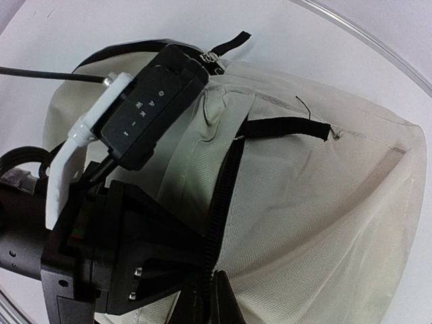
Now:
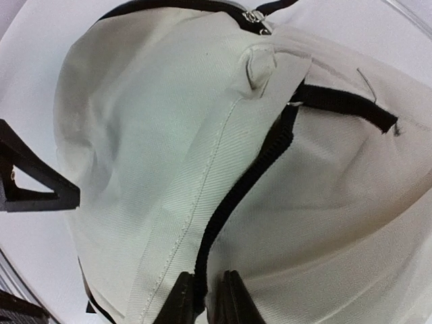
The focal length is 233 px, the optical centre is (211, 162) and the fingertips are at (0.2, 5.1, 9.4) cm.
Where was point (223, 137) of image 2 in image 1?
[188, 172]
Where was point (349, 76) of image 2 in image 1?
[288, 102]
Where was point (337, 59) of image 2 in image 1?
[279, 89]
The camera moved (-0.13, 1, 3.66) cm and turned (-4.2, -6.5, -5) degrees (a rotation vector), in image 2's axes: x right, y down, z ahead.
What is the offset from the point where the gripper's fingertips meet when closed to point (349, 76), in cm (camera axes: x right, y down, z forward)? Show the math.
Match in image 1: (288, 102)
Lens distortion: too large to triangulate
Estimated depth ≈ 20.2 cm
Right of the camera ≈ 14.4 cm
Down from the camera ≈ -9.0 cm
Offset = (right, down, depth) - fingertips = (14.4, -9.0, 20.2) - (0.2, 5.1, 9.4) = (14.2, -14.1, 10.8) cm
Is that point where the fingertips would close? no
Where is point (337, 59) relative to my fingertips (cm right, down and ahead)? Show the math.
Match in image 1: (279, 89)
Lens distortion: too large to triangulate
Estimated depth ≈ 20.9 cm
Right of the camera ≈ 13.7 cm
Down from the camera ≈ -11.2 cm
Offset = (right, down, depth) - fingertips = (13.7, -11.2, 20.9) - (0.2, 5.1, 9.4) = (13.5, -16.3, 11.5) cm
Is that point where the fingertips would close? no
